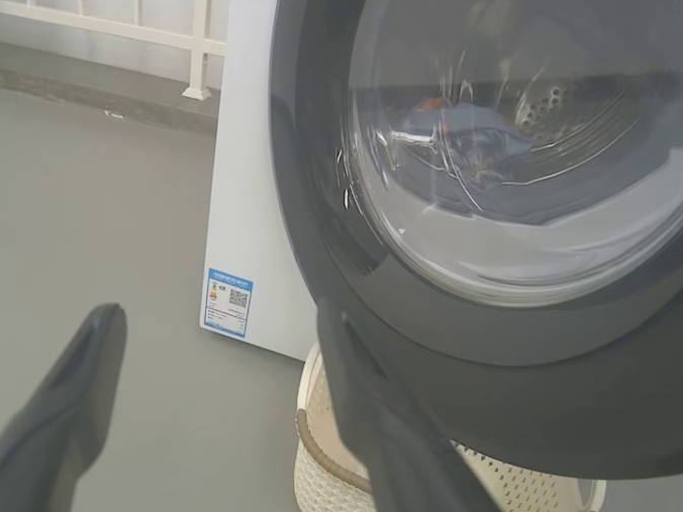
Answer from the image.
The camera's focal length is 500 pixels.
Give me the range from the camera to the surface at (320, 494).
A) 716 mm
B) 502 mm
Answer: B) 502 mm
The surface at (361, 84) or the surface at (162, 315): which one is farther away from the camera?
A) the surface at (361, 84)
B) the surface at (162, 315)
Answer: B) the surface at (162, 315)
Can you estimate how far the surface at (43, 79) is from the blue label located at (228, 302)?
A) 678 mm
B) 1055 mm
Answer: B) 1055 mm
Which is further into the scene, the blue label located at (228, 302) or the surface at (197, 46)?
A) the blue label located at (228, 302)
B) the surface at (197, 46)
Answer: B) the surface at (197, 46)
nearer the camera? the surface at (223, 355) or the surface at (43, 79)
A) the surface at (43, 79)
B) the surface at (223, 355)
Answer: B) the surface at (223, 355)
Find the depth of the surface at (61, 244).
A) 826 mm
B) 420 mm
Answer: A) 826 mm
